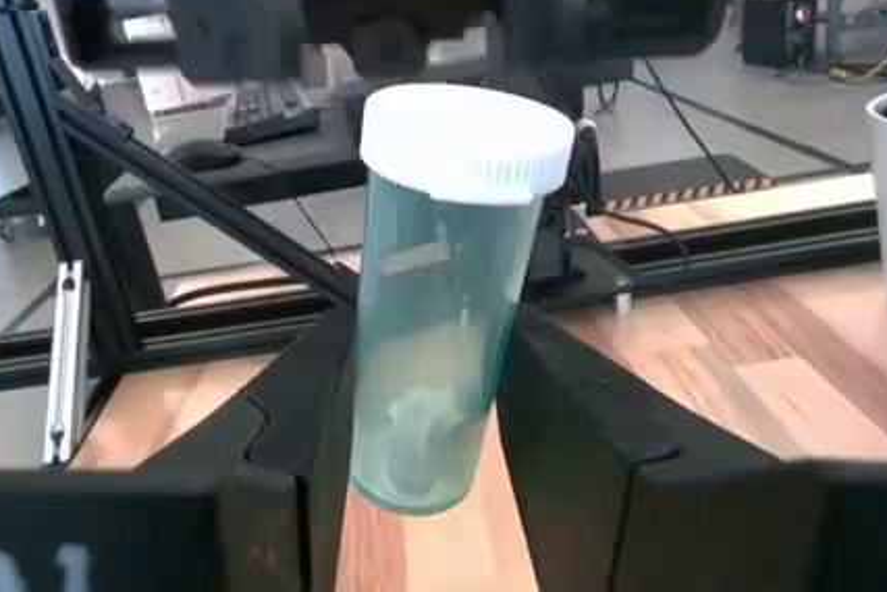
From where the picture was taken, the white cap is about 8.0 centimeters away.
The horizontal and vertical correction to target the white cap is 0.3 centimeters right and 3.6 centimeters up.
